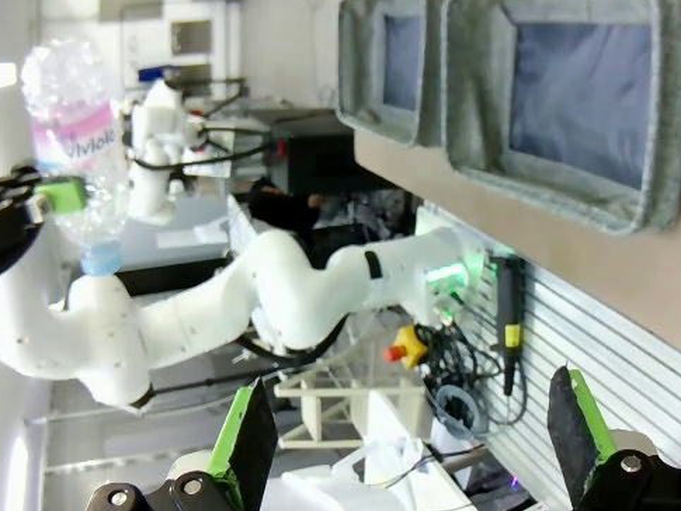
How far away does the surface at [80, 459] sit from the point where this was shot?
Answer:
Approximately 10.1 feet.
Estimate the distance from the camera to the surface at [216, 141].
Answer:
Approximately 7.3 feet.
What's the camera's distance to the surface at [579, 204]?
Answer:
Approximately 1.4 feet.
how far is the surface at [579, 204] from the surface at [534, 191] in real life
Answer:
Approximately 0.2 feet.
